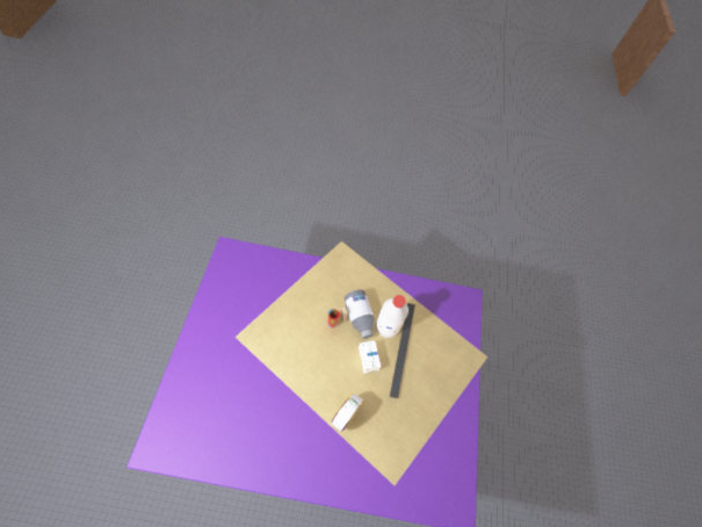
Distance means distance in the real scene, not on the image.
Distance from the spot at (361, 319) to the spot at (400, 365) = 6 inches
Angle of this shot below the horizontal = 59 degrees
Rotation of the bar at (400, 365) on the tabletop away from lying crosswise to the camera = 76 degrees
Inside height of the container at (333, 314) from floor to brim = 2 inches
